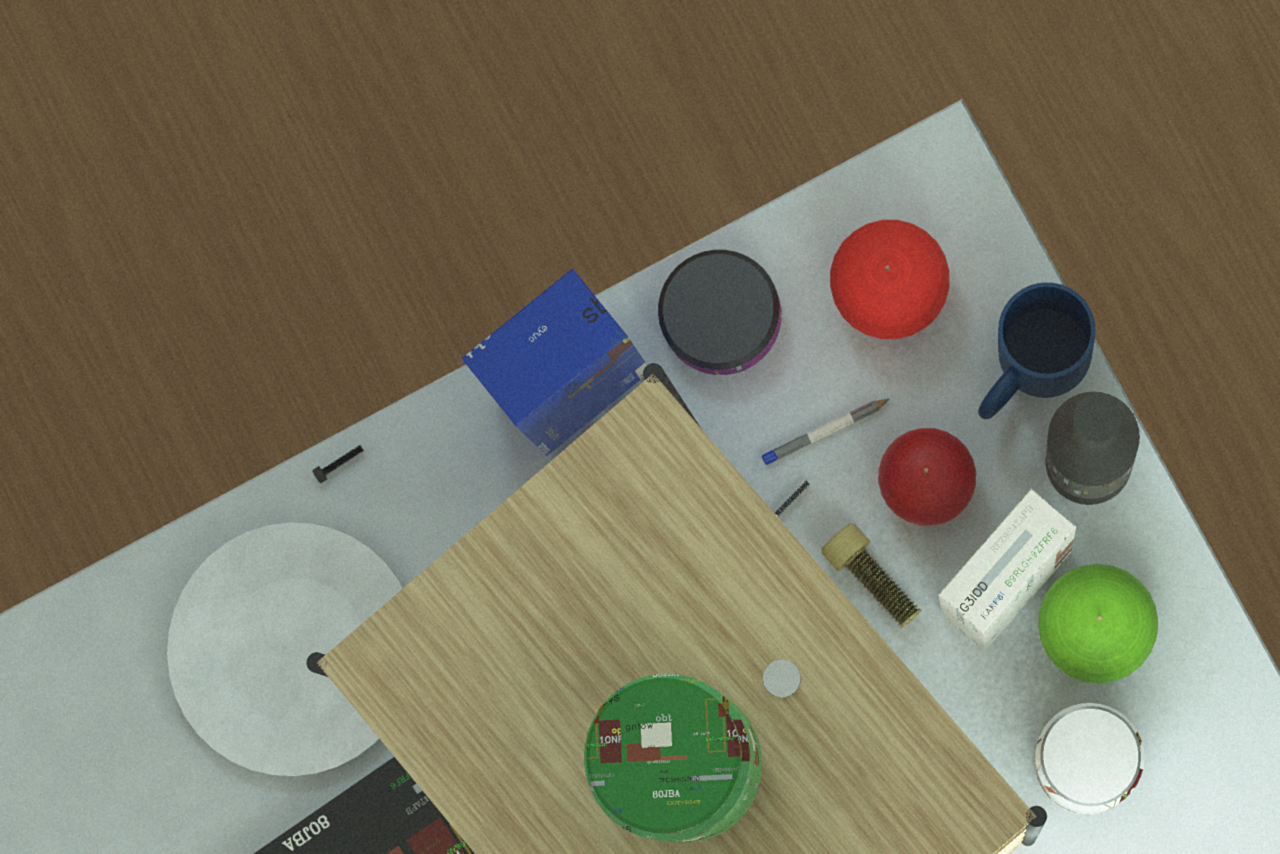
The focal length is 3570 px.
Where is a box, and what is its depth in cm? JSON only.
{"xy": [557, 363], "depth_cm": 235.7}
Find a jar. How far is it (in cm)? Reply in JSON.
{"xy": [1089, 758], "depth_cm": 232.3}
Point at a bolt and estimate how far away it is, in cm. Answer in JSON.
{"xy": [336, 464], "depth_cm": 252.2}
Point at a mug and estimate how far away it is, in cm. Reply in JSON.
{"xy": [1041, 345], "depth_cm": 248.6}
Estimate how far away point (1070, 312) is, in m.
2.468
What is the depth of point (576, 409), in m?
2.446
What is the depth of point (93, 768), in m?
2.519
